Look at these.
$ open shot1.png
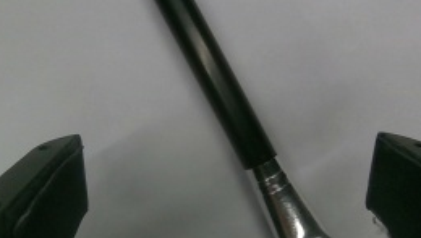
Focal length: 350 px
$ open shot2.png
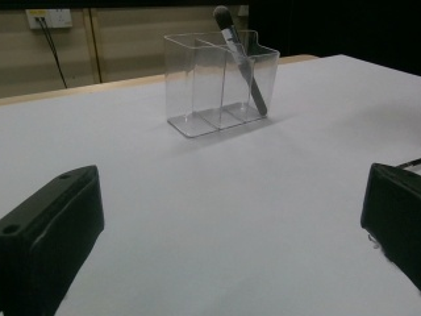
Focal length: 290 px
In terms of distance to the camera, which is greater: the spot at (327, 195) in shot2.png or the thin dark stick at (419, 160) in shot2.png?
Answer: the thin dark stick at (419, 160) in shot2.png
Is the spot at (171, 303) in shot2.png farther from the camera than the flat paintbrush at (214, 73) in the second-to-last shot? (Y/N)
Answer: Y
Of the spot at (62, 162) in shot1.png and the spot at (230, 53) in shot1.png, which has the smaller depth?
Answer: the spot at (62, 162) in shot1.png
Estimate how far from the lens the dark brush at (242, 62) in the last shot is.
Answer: ~31.3 cm
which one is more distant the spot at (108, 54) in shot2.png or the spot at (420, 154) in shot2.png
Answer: the spot at (108, 54) in shot2.png
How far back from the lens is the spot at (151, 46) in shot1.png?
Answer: ~12.4 cm
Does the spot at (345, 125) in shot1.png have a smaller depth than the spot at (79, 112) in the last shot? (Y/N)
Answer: Y
